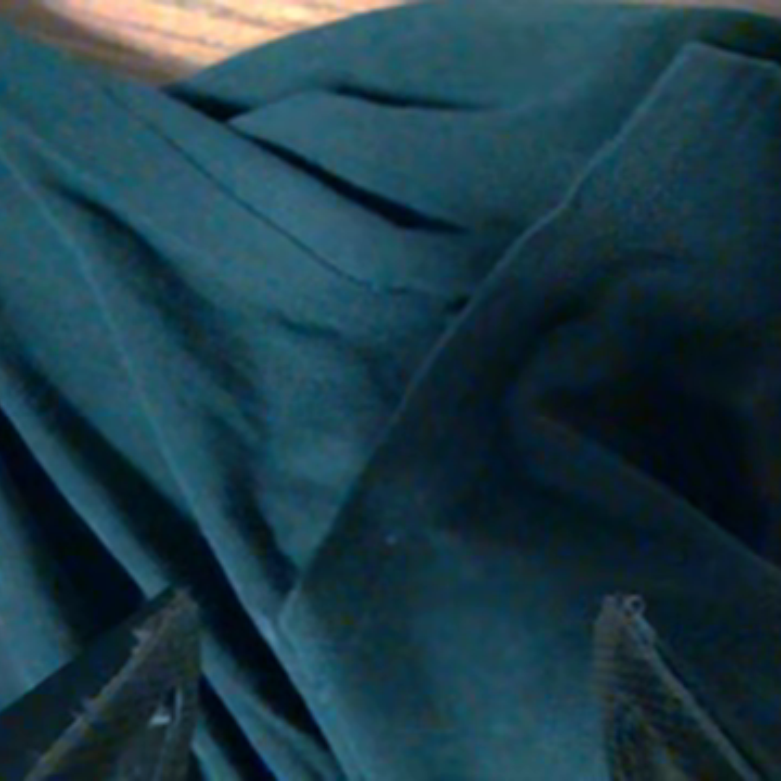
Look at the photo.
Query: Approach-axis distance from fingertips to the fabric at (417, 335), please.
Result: Approx. 70 millimetres.
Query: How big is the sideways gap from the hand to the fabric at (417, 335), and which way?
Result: 4 millimetres right.
